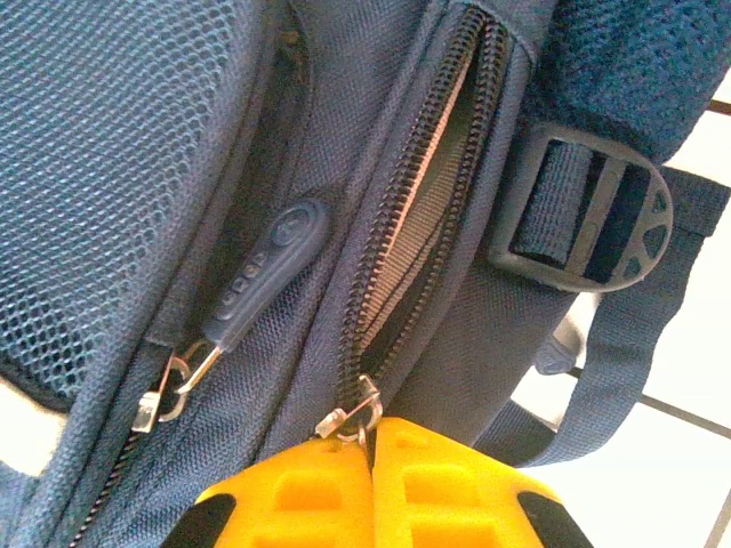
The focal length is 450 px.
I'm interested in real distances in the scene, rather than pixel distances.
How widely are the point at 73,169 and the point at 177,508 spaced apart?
6.8 centimetres

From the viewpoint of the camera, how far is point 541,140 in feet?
0.308

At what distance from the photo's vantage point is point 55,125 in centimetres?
8.3

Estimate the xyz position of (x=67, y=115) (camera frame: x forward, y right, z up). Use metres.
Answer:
(0.083, -0.055, 0.030)

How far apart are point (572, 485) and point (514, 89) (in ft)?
0.455

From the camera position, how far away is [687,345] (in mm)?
149

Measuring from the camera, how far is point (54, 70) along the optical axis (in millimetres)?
83

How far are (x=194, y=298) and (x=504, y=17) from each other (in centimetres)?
7.8

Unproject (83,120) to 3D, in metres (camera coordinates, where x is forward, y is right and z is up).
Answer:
(0.082, -0.052, 0.029)

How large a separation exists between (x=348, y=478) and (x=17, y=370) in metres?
0.063

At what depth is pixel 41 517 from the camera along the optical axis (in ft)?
0.262

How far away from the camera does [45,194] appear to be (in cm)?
8.2

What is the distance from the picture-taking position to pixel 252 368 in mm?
87

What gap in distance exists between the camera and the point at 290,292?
0.086m
